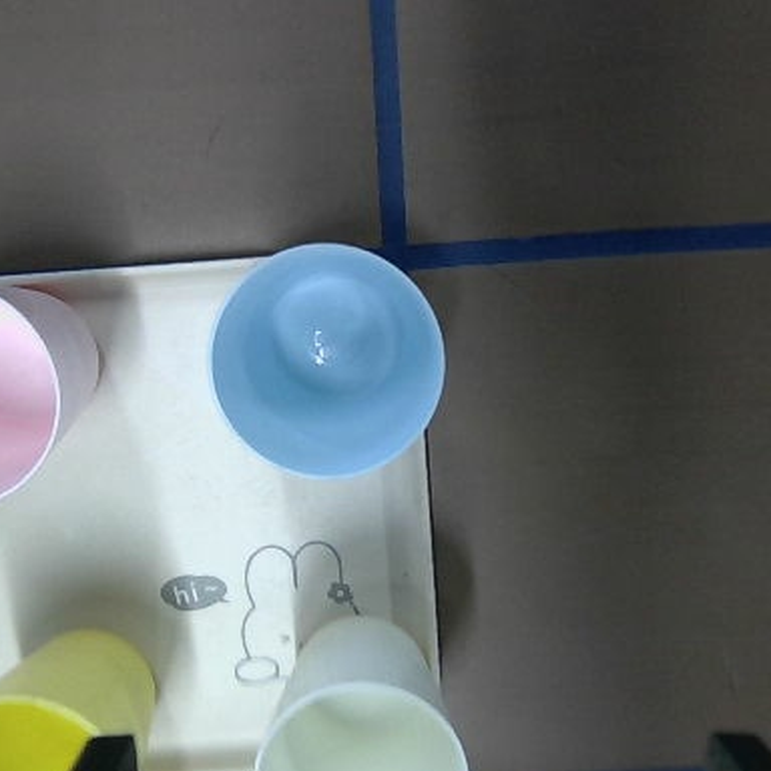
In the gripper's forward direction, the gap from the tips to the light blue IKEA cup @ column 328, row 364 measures 0.23 meters.
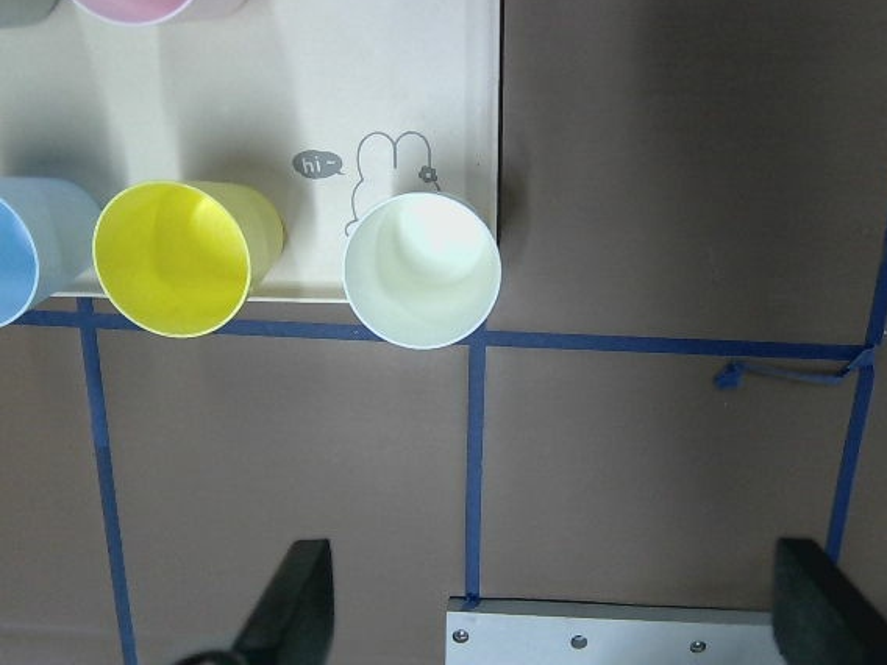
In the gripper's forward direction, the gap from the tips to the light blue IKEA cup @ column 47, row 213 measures 0.22 meters.
